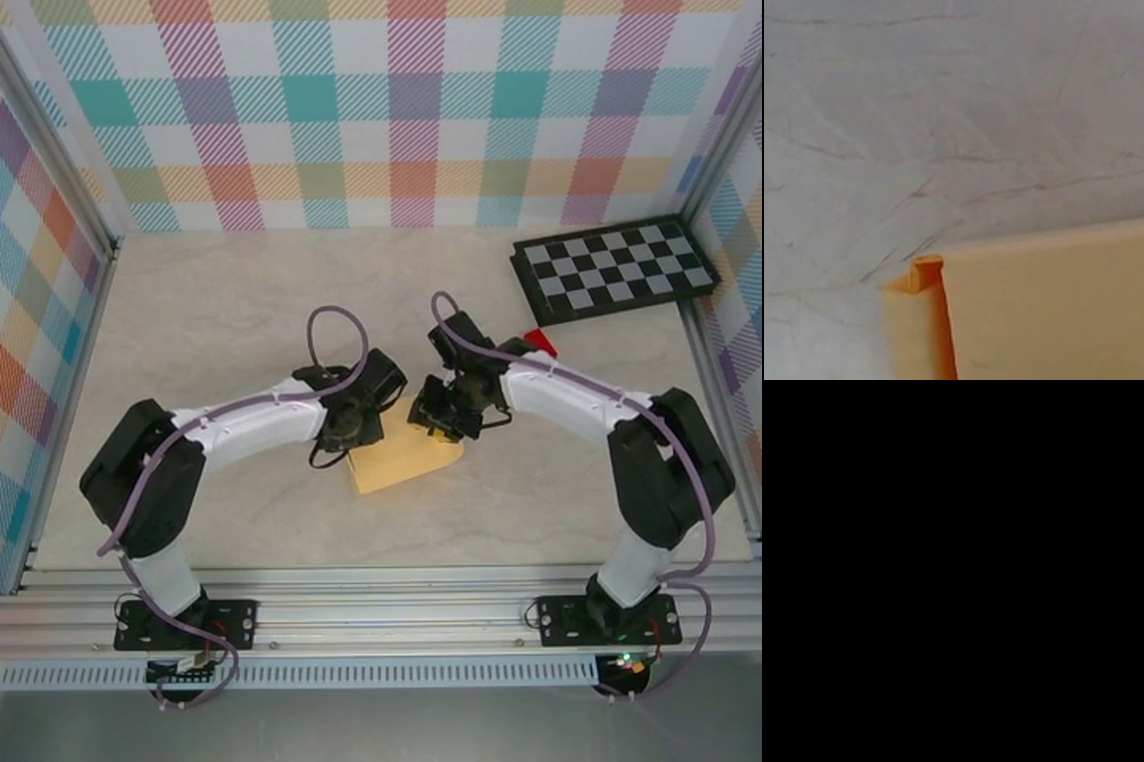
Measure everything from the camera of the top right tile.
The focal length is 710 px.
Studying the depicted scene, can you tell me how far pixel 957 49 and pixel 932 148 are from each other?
0.062ft

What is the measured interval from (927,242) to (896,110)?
0.03 metres

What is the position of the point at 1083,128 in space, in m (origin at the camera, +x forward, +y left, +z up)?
(0.132, -0.024, 0.011)

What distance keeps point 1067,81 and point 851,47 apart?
1.57 inches

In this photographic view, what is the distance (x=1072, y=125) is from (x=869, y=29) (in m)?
0.04

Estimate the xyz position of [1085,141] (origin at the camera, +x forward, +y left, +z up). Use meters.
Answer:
(0.132, -0.025, 0.009)

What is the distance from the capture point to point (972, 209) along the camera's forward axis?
134 mm

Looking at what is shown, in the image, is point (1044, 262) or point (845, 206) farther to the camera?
point (845, 206)

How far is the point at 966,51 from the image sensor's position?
5.23 inches

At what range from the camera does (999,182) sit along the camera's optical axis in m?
0.13

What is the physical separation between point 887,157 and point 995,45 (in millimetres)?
29

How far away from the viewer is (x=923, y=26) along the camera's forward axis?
13.3 centimetres

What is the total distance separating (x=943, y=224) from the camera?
13.5 cm

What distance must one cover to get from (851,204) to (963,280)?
0.05m

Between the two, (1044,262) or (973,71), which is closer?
(1044,262)

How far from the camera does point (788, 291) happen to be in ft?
0.45

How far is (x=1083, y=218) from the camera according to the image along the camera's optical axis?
0.435 feet

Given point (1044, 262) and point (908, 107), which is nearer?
point (1044, 262)

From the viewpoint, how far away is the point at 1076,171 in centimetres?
13.2

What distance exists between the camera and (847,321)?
0.14m

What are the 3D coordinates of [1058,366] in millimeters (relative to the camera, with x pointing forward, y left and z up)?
(93, -14, -24)
